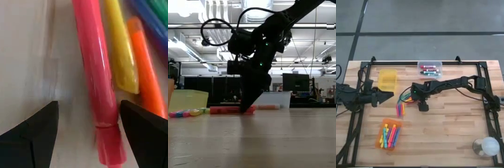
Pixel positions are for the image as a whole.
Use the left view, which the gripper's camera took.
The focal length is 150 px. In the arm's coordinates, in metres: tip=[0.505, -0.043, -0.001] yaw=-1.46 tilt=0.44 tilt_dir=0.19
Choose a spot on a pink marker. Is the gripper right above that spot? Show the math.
Pink marker: at (98, 88)
Spot straight below the gripper: (92, 108)
Error right in the image ≈ 0.004 m
Error up in the image ≈ 0.014 m
Image right, in the arm's axes = (cos(yaw), sin(yaw)) = (cos(-1.46), sin(-1.46)) = (0.111, -0.994)
Image up, in the arm's axes = (-sin(yaw), cos(yaw)) = (0.994, 0.111)
Move = error right × image right + error up × image up = 0.004 × (0.111, -0.994) + 0.014 × (0.994, 0.111) = (0.014, -0.002) m
Target = tip + move = (0.505, -0.043) + (0.014, -0.002) = (0.519, -0.045) m
Length of the move = √(0.014² + (-0.002)²) = 0.014 m
Lined up (within 0.02 m)? 0.014 < 0.02, so yes
